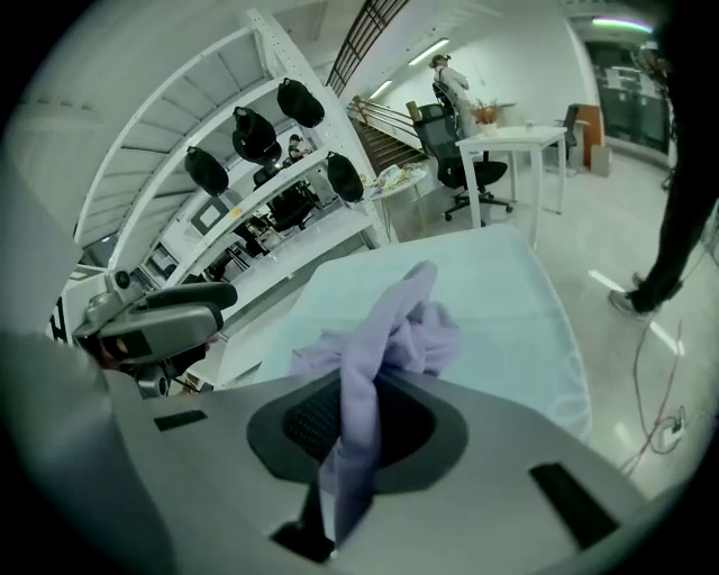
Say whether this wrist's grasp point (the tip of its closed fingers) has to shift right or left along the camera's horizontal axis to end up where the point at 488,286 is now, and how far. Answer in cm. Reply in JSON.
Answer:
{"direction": "right", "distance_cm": 23.4}

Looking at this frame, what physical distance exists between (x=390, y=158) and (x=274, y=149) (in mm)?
3625

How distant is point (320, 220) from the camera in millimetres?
1354

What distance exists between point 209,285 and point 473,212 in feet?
5.333

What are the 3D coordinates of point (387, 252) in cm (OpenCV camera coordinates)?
(7.2, -9.5, 48.9)

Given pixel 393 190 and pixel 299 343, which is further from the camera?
pixel 393 190

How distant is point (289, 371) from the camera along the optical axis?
1.058 ft

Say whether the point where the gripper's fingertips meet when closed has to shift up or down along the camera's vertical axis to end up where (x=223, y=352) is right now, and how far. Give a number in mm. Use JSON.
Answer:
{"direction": "down", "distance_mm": 760}

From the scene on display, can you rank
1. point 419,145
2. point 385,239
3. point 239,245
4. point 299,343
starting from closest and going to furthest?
point 299,343, point 385,239, point 239,245, point 419,145

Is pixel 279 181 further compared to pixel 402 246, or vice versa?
pixel 279 181

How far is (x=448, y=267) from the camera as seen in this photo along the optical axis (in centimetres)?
34.1

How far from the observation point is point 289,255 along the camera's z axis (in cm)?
105.4

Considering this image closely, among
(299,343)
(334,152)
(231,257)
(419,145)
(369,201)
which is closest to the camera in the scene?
(299,343)

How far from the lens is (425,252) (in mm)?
411

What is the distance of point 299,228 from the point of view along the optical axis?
1.945m

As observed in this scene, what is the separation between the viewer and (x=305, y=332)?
39.8cm

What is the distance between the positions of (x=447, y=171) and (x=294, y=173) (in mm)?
1357

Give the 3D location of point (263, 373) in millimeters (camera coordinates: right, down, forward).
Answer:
(-242, 218, 353)

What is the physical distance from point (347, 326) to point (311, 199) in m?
1.933

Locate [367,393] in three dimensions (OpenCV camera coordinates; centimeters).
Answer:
(0.3, 6.4, 8.9)

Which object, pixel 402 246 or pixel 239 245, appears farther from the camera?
pixel 239 245

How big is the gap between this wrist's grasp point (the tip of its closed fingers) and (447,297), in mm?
252

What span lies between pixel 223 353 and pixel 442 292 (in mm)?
2383

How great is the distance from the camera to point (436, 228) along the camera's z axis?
5.284ft

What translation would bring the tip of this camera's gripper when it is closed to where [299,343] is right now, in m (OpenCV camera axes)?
(-0.143, 0.087, 0.272)

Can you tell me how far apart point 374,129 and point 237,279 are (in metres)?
4.911

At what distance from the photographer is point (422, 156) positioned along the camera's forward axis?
314.2 centimetres
